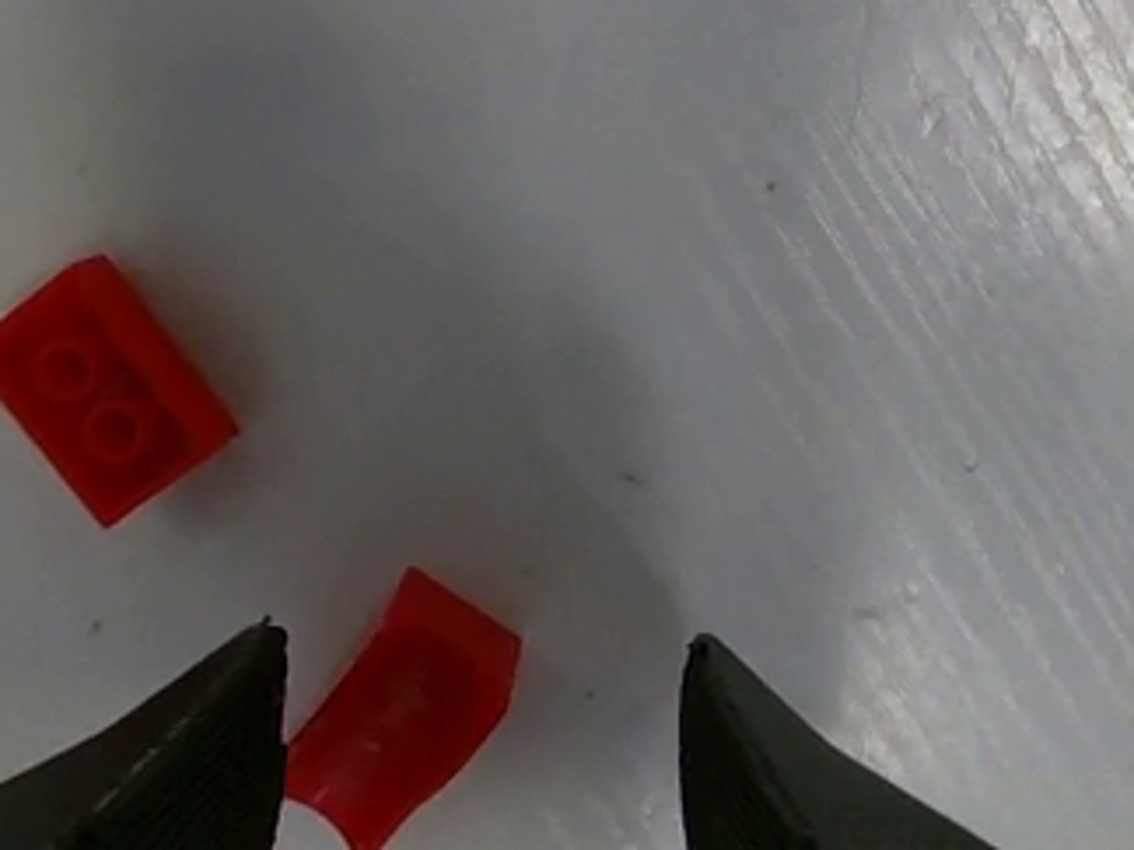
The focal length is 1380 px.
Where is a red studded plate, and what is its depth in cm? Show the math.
Position in the image: (103, 386)
Edge pixels: (30, 299), (174, 484)
Apparent span = √((174 - 30)² + (484 - 299)²) = 234 px
Actual span ≈ 2.3 cm
Depth = focal length × actual span / apparent span = 1380 × 2.3 / 234 = 13.6 cm
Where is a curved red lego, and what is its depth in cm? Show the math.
Position in the image: (404, 715)
Edge pixels: (330, 823), (478, 610)
Apparent span = √((478 - 330)² + (823 - 610)²) = 259 px
Actual span ≈ 2.9 cm
Depth = focal length × actual span / apparent span = 1380 × 2.9 / 259 = 15.5 cm
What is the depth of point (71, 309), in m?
0.139
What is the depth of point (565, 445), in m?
0.148
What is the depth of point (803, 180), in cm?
13.8
